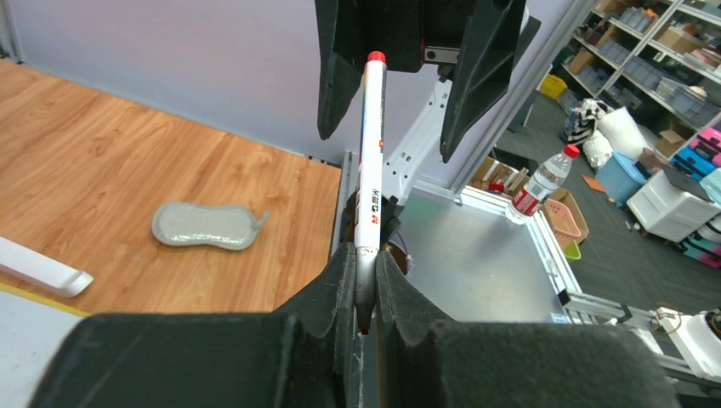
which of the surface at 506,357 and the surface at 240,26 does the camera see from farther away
surface at 240,26

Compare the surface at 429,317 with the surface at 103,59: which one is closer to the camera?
surface at 429,317

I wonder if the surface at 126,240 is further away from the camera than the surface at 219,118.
no

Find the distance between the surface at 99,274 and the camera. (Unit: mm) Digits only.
478

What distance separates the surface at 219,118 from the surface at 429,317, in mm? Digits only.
879

